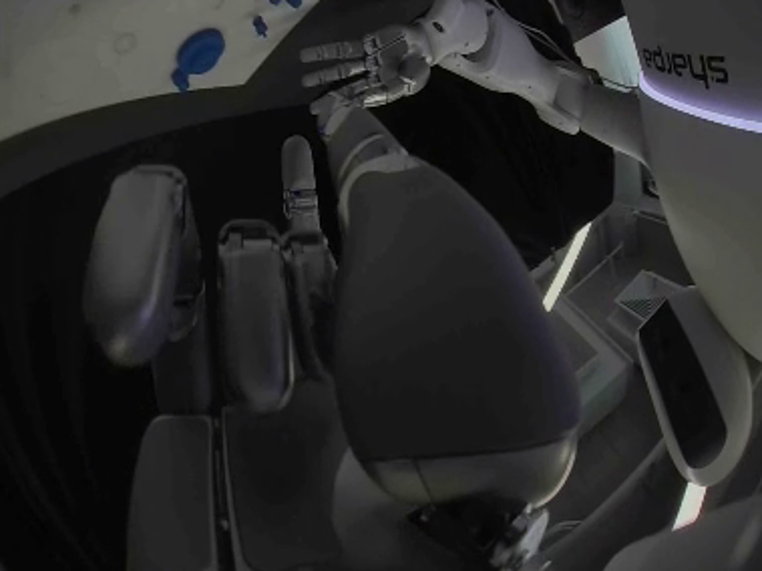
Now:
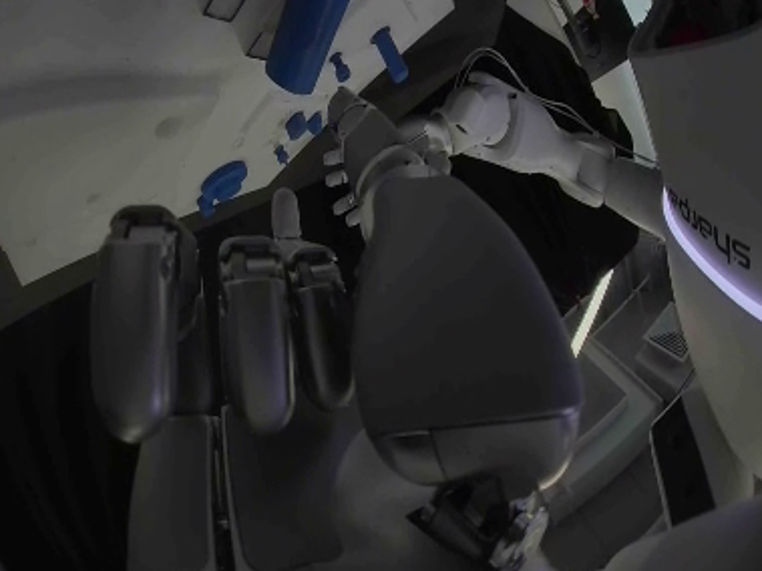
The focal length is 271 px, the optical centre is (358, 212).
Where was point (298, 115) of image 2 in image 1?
out of view
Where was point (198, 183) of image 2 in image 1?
[174, 50]
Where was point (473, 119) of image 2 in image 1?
[450, 16]
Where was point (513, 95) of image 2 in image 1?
[491, 11]
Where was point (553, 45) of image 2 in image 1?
[537, 0]
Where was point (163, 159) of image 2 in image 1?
out of view
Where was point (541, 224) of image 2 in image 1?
[518, 171]
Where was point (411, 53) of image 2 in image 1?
out of view
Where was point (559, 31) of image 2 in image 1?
out of view
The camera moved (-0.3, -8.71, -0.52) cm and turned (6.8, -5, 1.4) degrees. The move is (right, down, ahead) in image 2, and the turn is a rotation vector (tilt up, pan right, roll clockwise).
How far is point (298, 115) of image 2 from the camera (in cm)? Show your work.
In image 1: out of view, so can't triangulate
Depth ≈ 28.4 cm
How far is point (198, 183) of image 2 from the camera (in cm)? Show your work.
In image 1: (174, 50)
Lens distortion: too large to triangulate
Depth ≈ 28.0 cm
